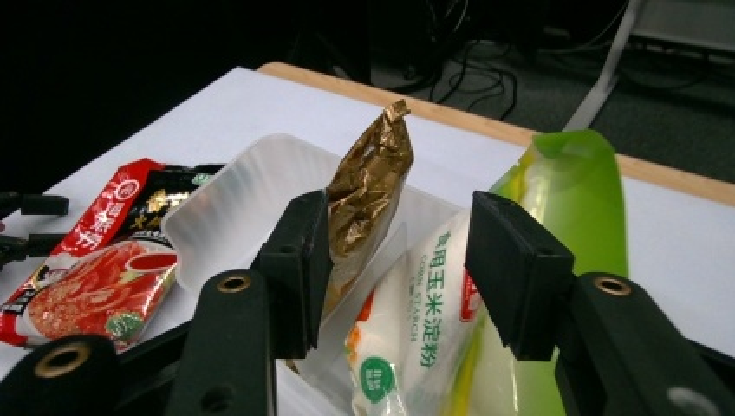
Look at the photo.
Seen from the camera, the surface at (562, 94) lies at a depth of 1545 mm.
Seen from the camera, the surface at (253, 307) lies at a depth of 63 mm.
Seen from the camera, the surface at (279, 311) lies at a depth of 75 mm.
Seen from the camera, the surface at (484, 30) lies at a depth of 1866 mm.
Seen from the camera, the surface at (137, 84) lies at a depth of 961 mm.
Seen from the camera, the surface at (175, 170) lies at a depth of 424 mm.
